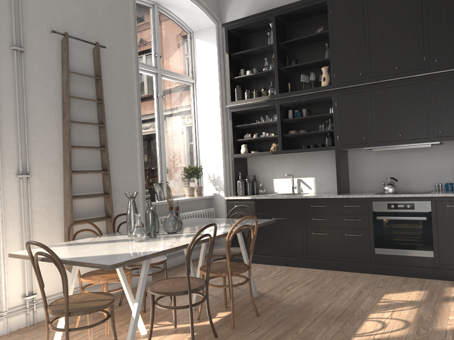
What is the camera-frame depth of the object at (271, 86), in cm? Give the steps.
Opposite edges: (272, 72), (274, 95)
Actual span across the view ≈ 33.0 cm
Span in pixels = √((274 − 272)² + (95 − 72)²) = 23 px
Focal length ≈ 390 px
Depth = focal length × actual span ÷ span in pixels = 390 × 33.0 ÷ 23 = 559.6 cm
